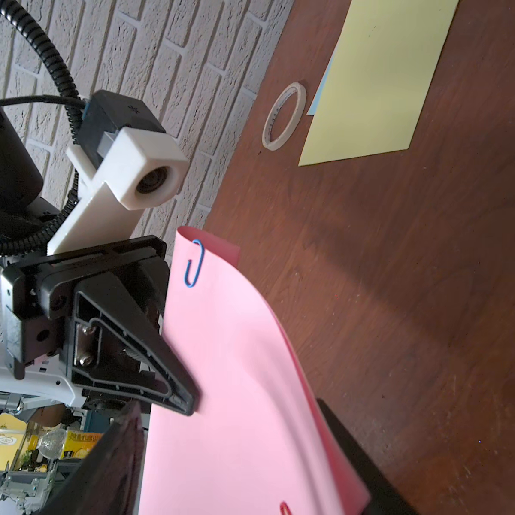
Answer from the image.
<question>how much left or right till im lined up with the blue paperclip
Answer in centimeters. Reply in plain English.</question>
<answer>1.9 centimeters to the left to line up with the blue paperclip.</answer>
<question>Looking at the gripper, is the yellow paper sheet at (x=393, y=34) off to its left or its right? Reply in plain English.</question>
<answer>Right.</answer>
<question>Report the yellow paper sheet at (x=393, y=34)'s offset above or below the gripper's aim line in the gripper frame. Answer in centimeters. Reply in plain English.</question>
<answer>For the arm to point straight at the yellow paper sheet at (x=393, y=34), its up/down shift in the gripper frame is 13.7 centimeters up.</answer>
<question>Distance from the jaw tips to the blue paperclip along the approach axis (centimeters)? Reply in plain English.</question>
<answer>5.0 centimeters or so.</answer>
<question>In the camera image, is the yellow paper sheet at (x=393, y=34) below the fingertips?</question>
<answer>No.</answer>
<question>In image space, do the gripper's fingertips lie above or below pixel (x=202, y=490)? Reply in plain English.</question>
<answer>The gripper's fingertips appear above pixel (x=202, y=490) in the image.</answer>
